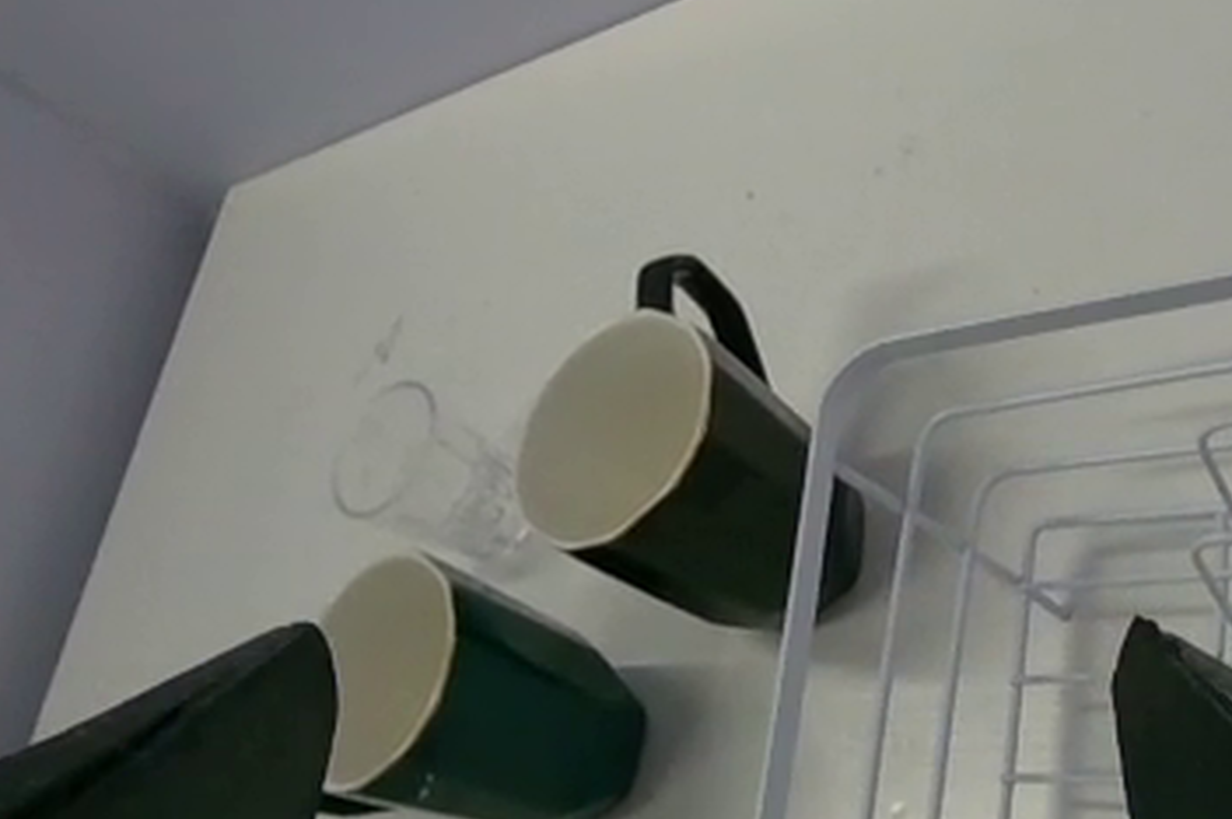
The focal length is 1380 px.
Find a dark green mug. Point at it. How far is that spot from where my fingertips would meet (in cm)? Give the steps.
Where the fingertips would meet: at (716, 661), depth ≈ 14.9 cm
Dark green mug: at (484, 715), depth ≈ 45.0 cm
Forward = object depth - fingertip depth = 45.0 - 14.9 = 30.1 cm
Right of the fingertips ≈ -8.7 cm
Down from the fingertips ≈ 5.5 cm
Straight-line distance = sqrt(forward^2 + right^2 + down^2) = sqrt(30.1^2 + (-8.7)^2 + 5.5^2) = 31.8 cm
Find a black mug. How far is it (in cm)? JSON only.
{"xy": [663, 460], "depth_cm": 41.8}
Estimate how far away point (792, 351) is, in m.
0.563
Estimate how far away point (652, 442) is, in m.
0.426
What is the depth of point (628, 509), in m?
0.418
